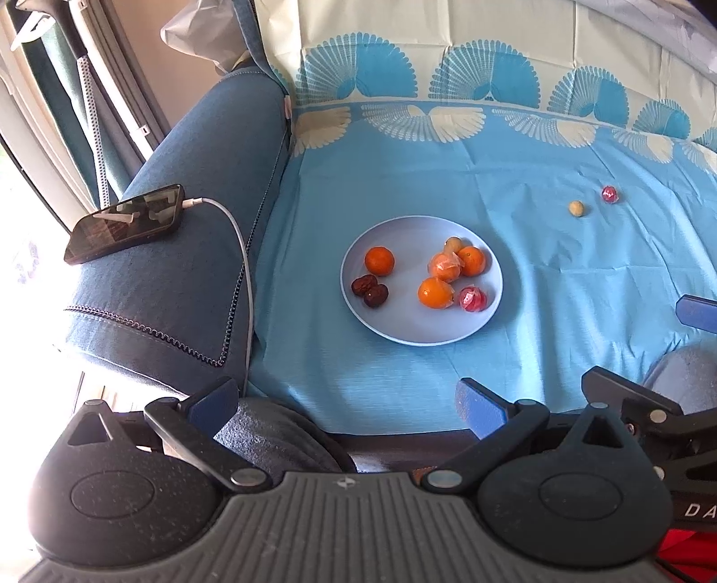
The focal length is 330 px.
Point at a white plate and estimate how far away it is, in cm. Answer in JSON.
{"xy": [414, 239], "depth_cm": 43.6}
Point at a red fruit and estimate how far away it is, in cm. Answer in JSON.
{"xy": [471, 298], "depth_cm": 35.5}
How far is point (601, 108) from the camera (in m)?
0.548
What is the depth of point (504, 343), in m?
0.348
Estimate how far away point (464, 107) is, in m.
0.618
